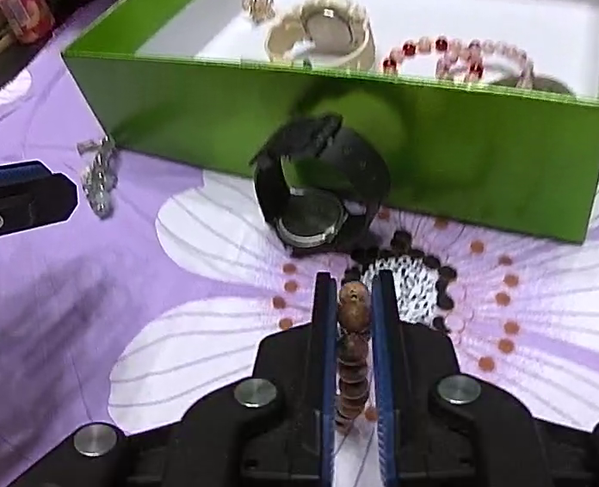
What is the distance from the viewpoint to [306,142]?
182mm

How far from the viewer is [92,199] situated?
0.944 feet

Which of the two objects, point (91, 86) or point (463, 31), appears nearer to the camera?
point (91, 86)

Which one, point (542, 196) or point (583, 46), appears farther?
point (583, 46)

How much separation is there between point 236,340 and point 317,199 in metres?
0.074

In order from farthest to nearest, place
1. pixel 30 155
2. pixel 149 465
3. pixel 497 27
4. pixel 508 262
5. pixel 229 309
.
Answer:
pixel 30 155 → pixel 497 27 → pixel 229 309 → pixel 508 262 → pixel 149 465

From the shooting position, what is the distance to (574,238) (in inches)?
7.67

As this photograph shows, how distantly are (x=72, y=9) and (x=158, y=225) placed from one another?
38.6 centimetres

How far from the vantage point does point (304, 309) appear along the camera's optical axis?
0.218 meters

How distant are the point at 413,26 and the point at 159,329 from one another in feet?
0.799

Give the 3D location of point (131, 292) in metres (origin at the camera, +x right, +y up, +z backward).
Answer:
(-0.081, -0.025, -0.246)

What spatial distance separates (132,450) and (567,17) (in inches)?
13.36

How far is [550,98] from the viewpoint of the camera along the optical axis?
0.490 feet

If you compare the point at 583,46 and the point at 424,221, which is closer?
the point at 424,221

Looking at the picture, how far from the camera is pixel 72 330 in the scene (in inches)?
9.45

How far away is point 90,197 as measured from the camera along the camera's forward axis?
290mm

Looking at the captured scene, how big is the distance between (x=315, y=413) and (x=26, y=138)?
361 mm

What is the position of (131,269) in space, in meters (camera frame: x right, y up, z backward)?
(-0.083, -0.015, -0.254)

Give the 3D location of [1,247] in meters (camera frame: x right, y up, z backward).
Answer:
(-0.184, -0.009, -0.291)

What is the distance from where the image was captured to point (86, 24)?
459mm

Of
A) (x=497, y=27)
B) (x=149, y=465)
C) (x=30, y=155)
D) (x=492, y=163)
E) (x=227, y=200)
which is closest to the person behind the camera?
(x=149, y=465)

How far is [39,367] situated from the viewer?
23.1 centimetres

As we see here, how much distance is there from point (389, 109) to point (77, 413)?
183 millimetres
